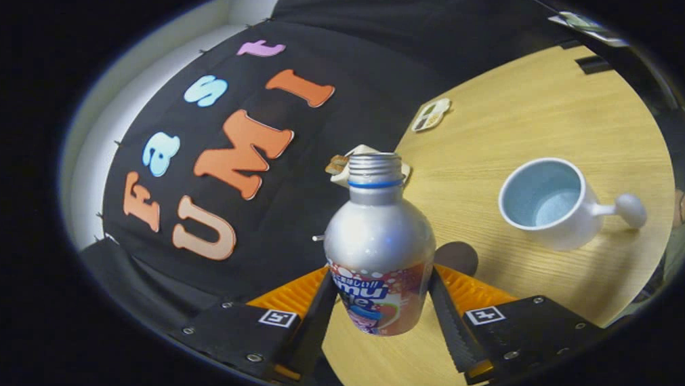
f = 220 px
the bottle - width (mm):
58
